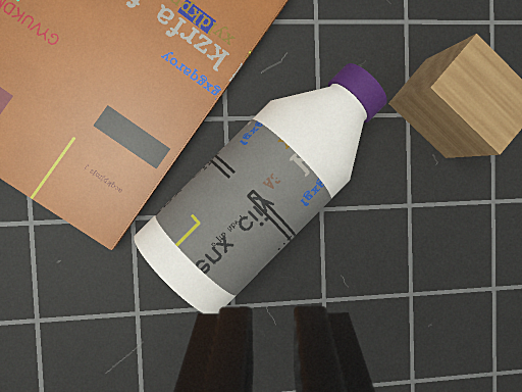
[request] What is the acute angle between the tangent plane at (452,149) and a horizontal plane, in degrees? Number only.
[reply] 90
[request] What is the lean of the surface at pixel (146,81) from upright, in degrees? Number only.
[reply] 90
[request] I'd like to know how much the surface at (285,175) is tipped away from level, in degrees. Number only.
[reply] 0
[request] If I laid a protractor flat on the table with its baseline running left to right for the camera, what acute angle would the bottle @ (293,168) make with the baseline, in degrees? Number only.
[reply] 45
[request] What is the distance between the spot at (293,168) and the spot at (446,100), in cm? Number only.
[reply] 8.5
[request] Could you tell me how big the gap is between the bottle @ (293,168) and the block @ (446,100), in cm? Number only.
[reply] 1.5
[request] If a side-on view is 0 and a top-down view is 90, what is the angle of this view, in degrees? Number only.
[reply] 82
